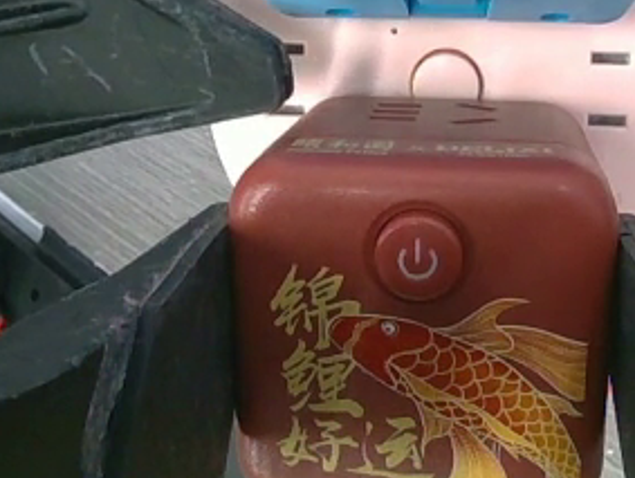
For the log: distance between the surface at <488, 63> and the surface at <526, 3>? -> Approx. 0.020 metres
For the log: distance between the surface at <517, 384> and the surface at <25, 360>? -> Approx. 0.067 metres
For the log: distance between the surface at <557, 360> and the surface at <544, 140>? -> Approx. 0.033 metres
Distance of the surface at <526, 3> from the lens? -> Approx. 0.145 metres
